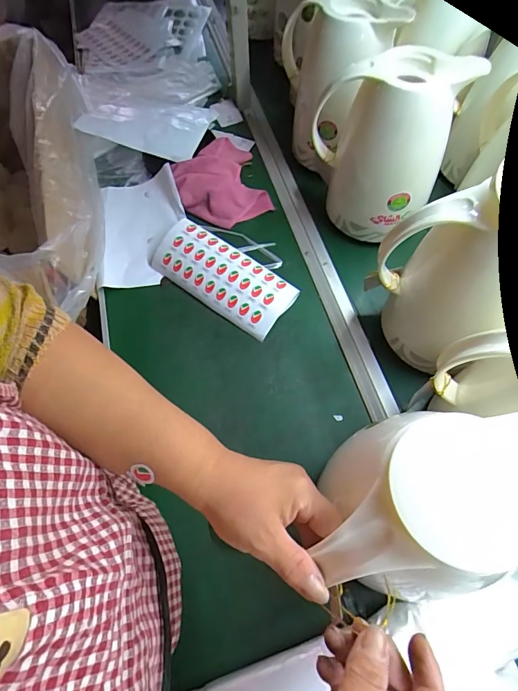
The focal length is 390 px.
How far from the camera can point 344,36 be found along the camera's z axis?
23.01 inches

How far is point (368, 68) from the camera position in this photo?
0.503 metres

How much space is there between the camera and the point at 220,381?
1.787ft

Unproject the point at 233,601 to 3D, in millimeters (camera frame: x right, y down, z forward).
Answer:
(-28, 282, 424)

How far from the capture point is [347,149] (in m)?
0.576

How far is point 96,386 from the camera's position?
0.956 feet

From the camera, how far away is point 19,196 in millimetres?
899

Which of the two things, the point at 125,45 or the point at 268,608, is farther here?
the point at 125,45

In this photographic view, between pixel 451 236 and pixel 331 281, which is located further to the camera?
pixel 331 281

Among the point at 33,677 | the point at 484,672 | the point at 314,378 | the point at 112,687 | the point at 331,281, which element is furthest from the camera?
the point at 331,281

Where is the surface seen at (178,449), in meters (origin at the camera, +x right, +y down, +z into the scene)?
(-0.059, 0.076, 0.281)

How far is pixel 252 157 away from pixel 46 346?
611 millimetres

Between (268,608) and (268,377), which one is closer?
(268,608)

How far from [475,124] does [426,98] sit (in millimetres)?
218

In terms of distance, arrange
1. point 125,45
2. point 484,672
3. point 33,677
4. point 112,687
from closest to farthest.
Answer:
1. point 33,677
2. point 112,687
3. point 484,672
4. point 125,45

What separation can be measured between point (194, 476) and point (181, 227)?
464 mm

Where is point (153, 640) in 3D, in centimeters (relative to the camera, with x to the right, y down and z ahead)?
(-8.0, 22.3, 29.1)

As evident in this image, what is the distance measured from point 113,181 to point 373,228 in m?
0.489

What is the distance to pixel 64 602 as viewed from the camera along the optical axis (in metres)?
0.187

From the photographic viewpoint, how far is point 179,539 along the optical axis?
444 millimetres

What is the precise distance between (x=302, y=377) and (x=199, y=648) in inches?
13.11

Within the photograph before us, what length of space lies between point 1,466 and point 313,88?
2.465ft

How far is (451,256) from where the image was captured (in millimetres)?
412
